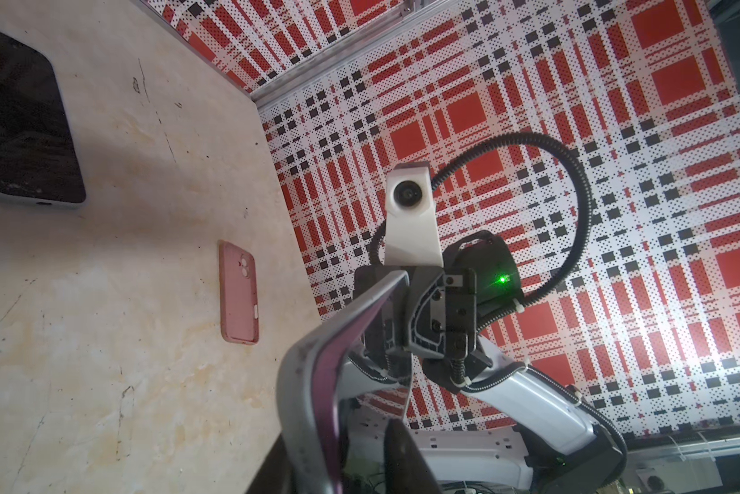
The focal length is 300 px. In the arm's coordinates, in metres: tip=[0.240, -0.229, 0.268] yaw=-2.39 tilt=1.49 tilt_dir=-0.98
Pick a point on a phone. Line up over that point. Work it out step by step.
Phone: at (1, 73)
Going straight down, the gripper lands: left of the picture
Offset right in the picture: about -0.185 m (measured parallel to the ground, though from here the point appears right of the landing spot)
Offset up in the picture: about 0.255 m
Picture right, in the arm's axes = (cos(yaw), sin(yaw)) = (cos(-2.39), sin(-2.39)) = (-0.731, -0.683)
Picture up, in the arm's axes = (-sin(yaw), cos(yaw)) = (0.683, -0.731)
Move = offset right * picture right + offset up * picture up = -0.185 * (-0.731, -0.683) + 0.255 * (0.683, -0.731) = (0.309, -0.060) m
New position = tip + move = (0.240, -0.229) + (0.309, -0.060) = (0.549, -0.289) m
Distance to move = sqrt(0.309^2 + (-0.060)^2) = 0.315 m
Already lined up (within 0.02 m)? 0.315 >= 0.02, so no
